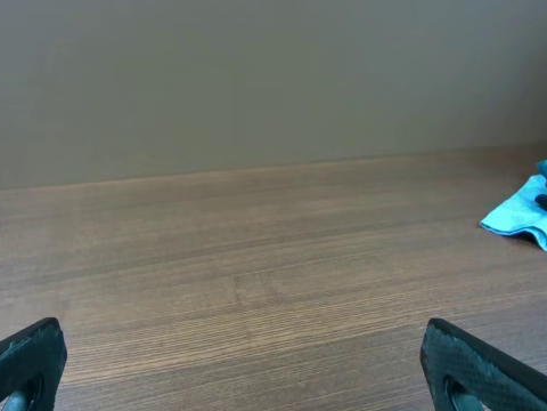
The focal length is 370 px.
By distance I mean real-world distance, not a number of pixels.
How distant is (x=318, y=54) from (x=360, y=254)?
1.069ft

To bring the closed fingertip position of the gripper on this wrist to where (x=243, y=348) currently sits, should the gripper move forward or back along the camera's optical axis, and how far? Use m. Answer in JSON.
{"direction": "forward", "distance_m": 0.213}

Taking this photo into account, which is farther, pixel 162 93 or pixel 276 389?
pixel 162 93

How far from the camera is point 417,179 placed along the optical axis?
626 millimetres

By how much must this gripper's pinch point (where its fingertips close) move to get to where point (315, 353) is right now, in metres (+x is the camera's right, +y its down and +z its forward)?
(0.042, 0.088, 0.214)

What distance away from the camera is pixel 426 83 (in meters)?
0.664

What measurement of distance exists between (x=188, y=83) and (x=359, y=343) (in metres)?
0.420

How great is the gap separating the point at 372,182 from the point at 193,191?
0.286 metres

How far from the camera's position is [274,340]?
0.318 metres

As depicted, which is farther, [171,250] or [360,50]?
[360,50]

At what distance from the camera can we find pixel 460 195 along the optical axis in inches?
22.88

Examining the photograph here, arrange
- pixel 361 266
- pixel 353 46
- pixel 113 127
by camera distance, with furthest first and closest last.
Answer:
pixel 353 46 → pixel 113 127 → pixel 361 266

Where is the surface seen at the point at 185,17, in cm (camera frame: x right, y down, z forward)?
(-12.1, -25.7, 49.8)

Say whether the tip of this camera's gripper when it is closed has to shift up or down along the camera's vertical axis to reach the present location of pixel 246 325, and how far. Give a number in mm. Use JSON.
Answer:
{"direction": "down", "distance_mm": 74}

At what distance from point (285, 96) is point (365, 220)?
0.240 meters

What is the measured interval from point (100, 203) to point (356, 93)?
1.452ft

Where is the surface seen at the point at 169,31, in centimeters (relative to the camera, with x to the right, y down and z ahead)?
(-14.4, -24.0, 50.0)

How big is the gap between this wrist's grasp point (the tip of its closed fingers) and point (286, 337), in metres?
0.242

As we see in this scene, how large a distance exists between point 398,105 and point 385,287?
0.396 m

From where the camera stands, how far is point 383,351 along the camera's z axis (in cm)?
31.6

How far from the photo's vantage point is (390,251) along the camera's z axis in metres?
0.442

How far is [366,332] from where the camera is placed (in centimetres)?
33.2

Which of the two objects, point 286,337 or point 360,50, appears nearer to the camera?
point 286,337

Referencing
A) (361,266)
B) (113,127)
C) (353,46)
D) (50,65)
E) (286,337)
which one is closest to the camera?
(286,337)

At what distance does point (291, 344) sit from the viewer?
315 mm

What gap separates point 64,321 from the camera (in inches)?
12.58

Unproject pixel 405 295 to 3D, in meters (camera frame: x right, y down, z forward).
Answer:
(0.130, 0.089, 0.377)
